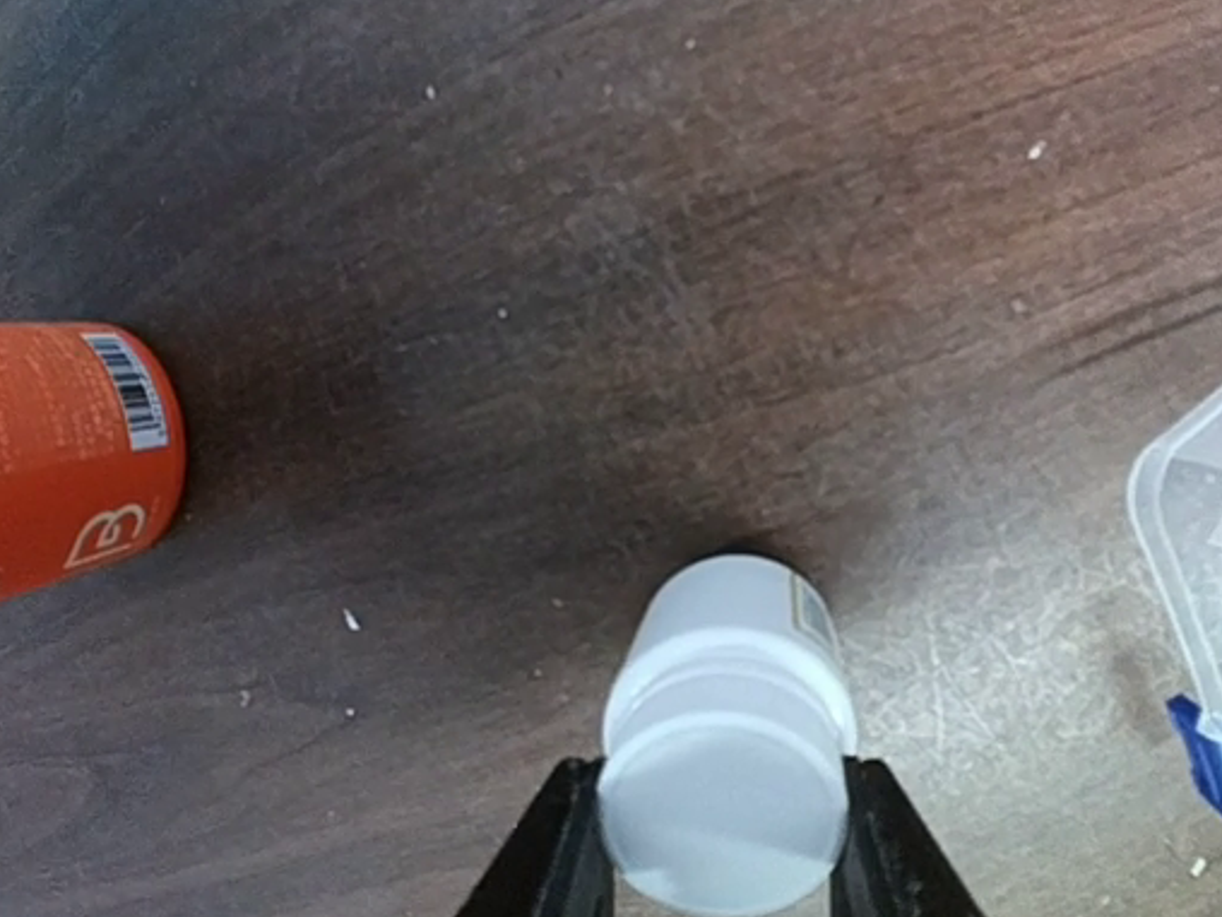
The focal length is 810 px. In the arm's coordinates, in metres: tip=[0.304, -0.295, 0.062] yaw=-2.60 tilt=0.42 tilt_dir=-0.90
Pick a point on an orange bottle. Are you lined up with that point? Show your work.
Orange bottle: pixel (51, 427)
Going straight down, the gripper lands at: (721, 800)
Error right in the picture ≈ -0.119 m
Error up in the picture ≈ 0.045 m
Picture right, in the arm's axes = (cos(yaw), sin(yaw)) = (cos(-2.60), sin(-2.60)) = (-0.857, -0.516)
Picture up, in the arm's axes = (-sin(yaw), cos(yaw)) = (0.516, -0.857)
Move = error right × picture right + error up × picture up = -0.119 × (-0.857, -0.516) + 0.045 × (0.516, -0.857) = (0.125, 0.023) m
New position = tip + move = (0.304, -0.295) + (0.125, 0.023) = (0.429, -0.272) m
Distance to move = √(0.125² + 0.023²) = 0.127 m
Lined up (within 0.02 m)? 0.127 ≥ 0.02, so no
